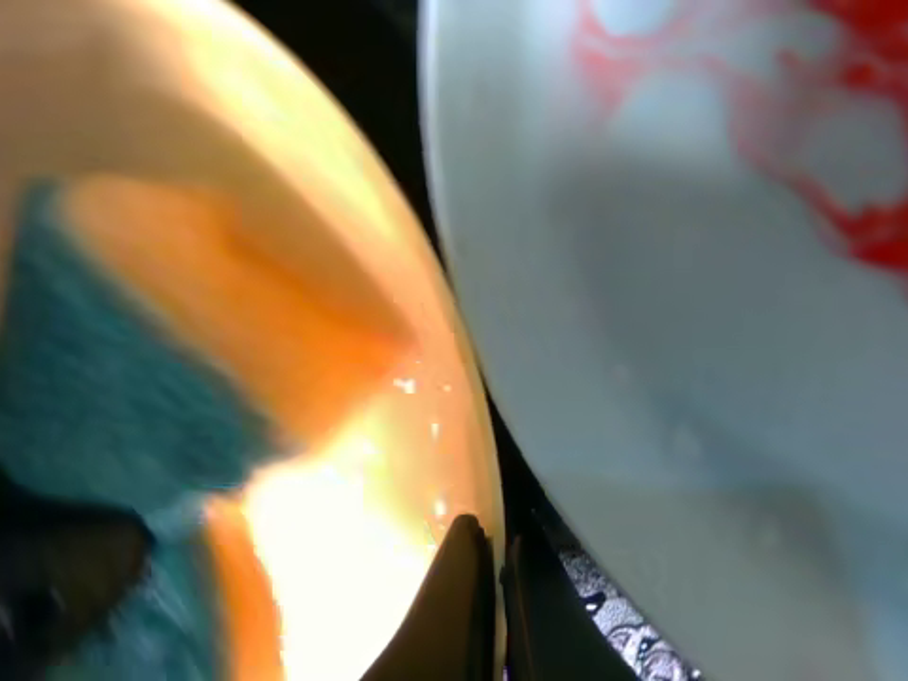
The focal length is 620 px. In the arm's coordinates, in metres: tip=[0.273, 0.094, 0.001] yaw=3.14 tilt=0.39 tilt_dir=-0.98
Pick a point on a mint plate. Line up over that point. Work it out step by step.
Mint plate: at (787, 379)
Where the gripper would land: (481, 555)
Gap right in the image: about 0.042 m
Gap up in the image: about 0.031 m
Image right, in the arm's axes = (cos(yaw), sin(yaw)) = (cos(3.14), sin(3.14)) = (-1.000, 0.002)
Image up, in the arm's axes = (-sin(yaw), cos(yaw)) = (-0.002, -1.000)
Move = gap right * image right + gap up * image up = 0.042 * (-1.000, 0.002) + 0.031 * (-0.002, -1.000) = (-0.042, -0.031) m
Target = tip + move = (0.273, 0.094) + (-0.042, -0.031) = (0.231, 0.063) m
Distance to move = sqrt((-0.042)^2 + (-0.031)^2) = 0.052 m
Lined up before the move (within 0.02 m)? 0.052 >= 0.02, so no
